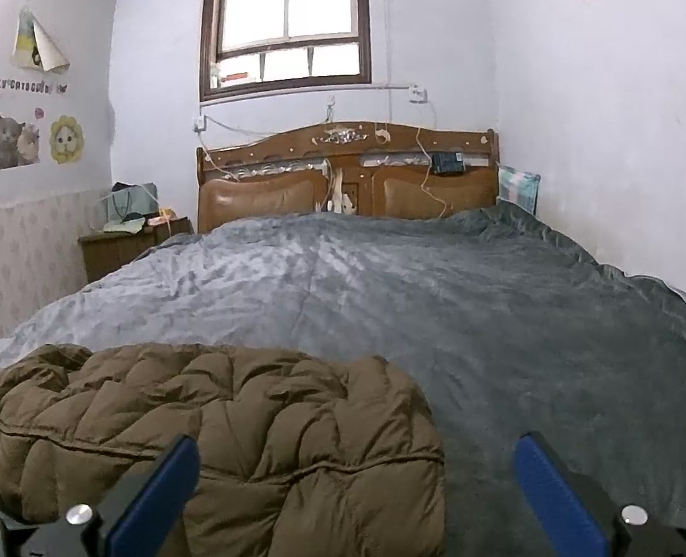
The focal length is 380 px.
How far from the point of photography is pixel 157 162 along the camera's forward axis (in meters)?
2.44

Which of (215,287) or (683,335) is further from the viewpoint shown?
(215,287)

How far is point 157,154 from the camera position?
7.979ft

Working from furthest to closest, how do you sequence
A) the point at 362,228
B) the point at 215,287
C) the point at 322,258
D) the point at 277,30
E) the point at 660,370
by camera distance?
1. the point at 277,30
2. the point at 362,228
3. the point at 322,258
4. the point at 215,287
5. the point at 660,370

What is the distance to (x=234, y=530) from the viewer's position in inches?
8.44

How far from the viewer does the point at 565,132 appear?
1.41m

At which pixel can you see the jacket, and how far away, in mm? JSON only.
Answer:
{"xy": [230, 449], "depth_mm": 273}

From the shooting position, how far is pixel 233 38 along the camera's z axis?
2343 millimetres

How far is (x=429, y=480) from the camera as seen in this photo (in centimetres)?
24.2

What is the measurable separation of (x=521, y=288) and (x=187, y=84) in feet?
8.30

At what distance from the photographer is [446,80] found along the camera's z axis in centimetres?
229.1

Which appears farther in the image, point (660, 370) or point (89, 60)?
point (89, 60)

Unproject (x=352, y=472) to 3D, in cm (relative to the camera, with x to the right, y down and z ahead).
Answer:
(0.6, 14.1, 25.6)

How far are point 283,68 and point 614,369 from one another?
263.8 centimetres

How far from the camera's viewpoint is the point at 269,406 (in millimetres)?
325

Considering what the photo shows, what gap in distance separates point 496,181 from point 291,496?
2326 mm

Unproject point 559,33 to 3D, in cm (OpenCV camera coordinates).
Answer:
(96.6, -117.1, 129.4)

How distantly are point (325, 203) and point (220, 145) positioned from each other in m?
0.87
